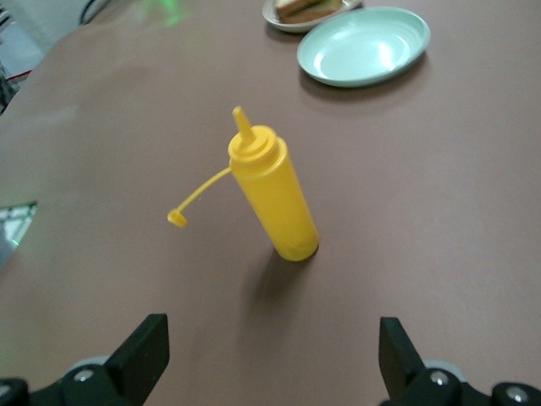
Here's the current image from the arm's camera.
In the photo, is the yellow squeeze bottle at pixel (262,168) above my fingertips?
Yes.
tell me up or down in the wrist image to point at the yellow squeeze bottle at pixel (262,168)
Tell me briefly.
Go up.
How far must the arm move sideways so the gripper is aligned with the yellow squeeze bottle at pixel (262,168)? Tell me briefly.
For the yellow squeeze bottle at pixel (262,168): 0.6 in left.
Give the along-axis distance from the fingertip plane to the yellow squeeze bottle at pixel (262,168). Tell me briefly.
Something like 4.2 in.
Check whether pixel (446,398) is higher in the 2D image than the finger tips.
No.
